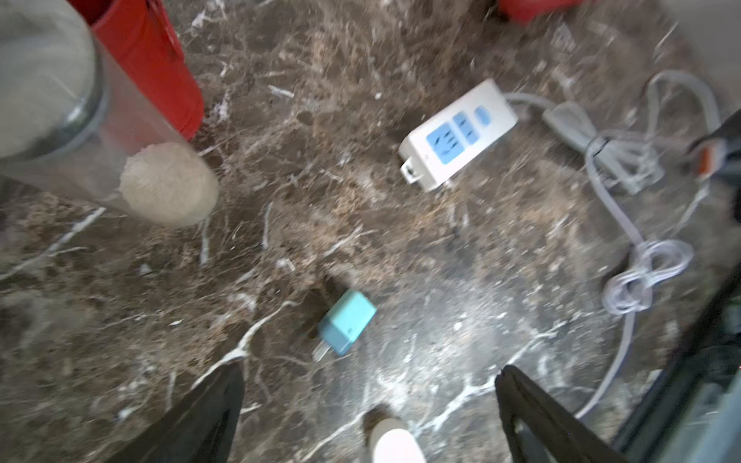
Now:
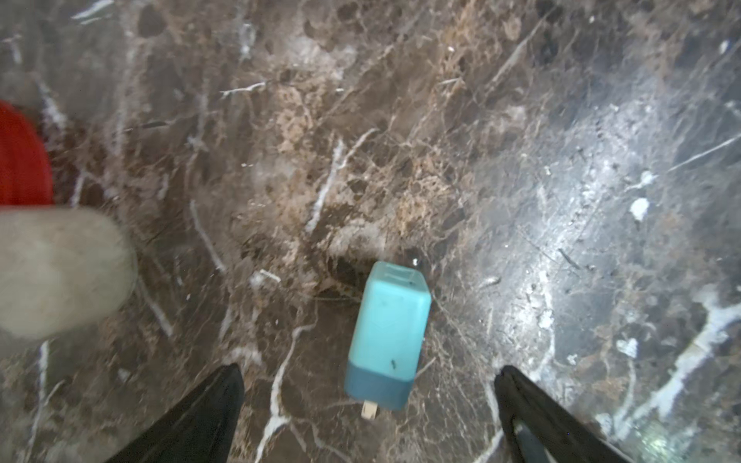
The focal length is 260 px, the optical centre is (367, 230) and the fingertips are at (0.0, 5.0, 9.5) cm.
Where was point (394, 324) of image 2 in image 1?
[357, 313]
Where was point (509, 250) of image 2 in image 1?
[406, 316]
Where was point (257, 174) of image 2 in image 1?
[314, 213]
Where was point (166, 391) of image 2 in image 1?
[170, 296]
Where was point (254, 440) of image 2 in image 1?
[213, 359]
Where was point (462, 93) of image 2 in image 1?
[416, 241]
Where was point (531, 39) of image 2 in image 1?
[447, 238]
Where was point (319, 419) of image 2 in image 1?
[267, 363]
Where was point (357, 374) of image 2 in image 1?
[331, 327]
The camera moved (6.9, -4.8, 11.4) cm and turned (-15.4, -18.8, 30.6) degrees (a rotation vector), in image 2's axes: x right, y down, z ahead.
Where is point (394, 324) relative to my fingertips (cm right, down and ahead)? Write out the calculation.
Same point in image 1: (357, 313)
Lens distortion: small
With the camera's turn undone = (357, 313) rotated by (15.4, 18.8, -30.6) degrees = (466, 216)
Shift in y = 216 - 324 = -108 px
Pixels from centre = 216 - 230 = -14 px
Depth = (focal length * move down - pixels from centre * move ahead) / shift = (260 * (-4.8) - (-14) * 11.4) / (-108) = (-1248 - (-159.6)) / (-108) = -1088.4 / (-108) = 10.1 cm
Right of the camera: about 1.0 cm
Down from the camera: about 3.4 cm
From the fingertips = (right, down, depth) - fingertips = (1.0, 3.4, 10.1) - (0.0, 5.0, 9.5) = (1.0, -1.6, 0.6) cm
Between the fingers? maybe
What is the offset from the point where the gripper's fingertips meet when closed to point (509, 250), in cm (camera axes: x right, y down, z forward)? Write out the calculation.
Same point in image 1: (406, 316)
Lens distortion: small, but non-square pixels can throw off triangulation
Estimated depth: about 12.8 cm
Right of the camera = (x - centre x) * depth / focal length = (509 - 367) * 12.8 / 260 = 7.0 cm
Down from the camera = (y - centre y) * depth / focal length = (250 - 230) * 12.8 / 260 = 1.0 cm
From the fingertips = (right, down, depth) - fingertips = (7.0, 1.0, 12.8) - (0.0, 5.0, 9.5) = (7.0, -4.0, 3.3) cm
Between the fingers? no
